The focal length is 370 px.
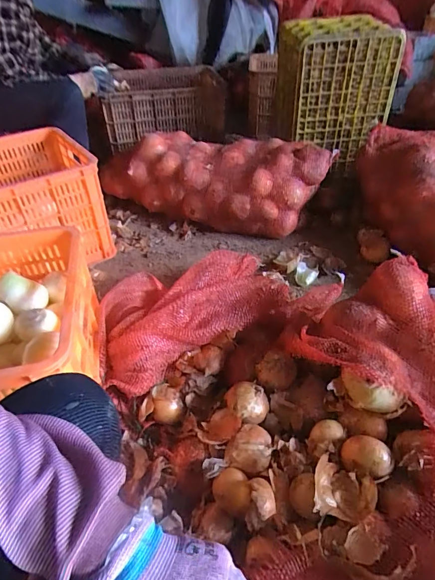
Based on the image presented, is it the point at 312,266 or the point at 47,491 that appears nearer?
the point at 47,491

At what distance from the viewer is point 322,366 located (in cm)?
66.1

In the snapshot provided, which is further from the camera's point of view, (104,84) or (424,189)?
(104,84)

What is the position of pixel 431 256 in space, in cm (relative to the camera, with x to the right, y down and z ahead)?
(52.8, -8.3, 91.8)

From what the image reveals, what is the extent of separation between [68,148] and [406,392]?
92.6cm

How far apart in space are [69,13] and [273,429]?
1398mm

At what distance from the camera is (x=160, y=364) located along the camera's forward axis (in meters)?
0.723

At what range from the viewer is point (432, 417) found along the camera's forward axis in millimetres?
543

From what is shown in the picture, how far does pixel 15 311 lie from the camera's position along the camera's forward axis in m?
0.625

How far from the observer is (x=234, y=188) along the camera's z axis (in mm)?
1103

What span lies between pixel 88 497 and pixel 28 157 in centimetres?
102.0

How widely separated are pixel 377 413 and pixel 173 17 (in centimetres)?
130.5

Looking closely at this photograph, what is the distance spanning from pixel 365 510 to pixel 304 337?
0.264 metres

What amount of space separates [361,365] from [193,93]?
1059mm

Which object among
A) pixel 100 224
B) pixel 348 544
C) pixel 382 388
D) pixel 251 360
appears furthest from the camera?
pixel 100 224

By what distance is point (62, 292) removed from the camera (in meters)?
0.687

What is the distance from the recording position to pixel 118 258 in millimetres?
1097

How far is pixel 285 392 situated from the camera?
66.6 cm

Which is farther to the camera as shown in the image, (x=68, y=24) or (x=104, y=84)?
(x=68, y=24)

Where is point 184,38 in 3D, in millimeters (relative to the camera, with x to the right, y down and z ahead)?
(-108, -833, 1230)

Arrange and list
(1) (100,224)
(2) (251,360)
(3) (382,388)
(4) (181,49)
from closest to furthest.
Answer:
(3) (382,388) < (2) (251,360) < (1) (100,224) < (4) (181,49)

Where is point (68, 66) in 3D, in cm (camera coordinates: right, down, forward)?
(-41.9, -62.9, 104.7)

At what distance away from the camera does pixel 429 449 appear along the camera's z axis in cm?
51.3
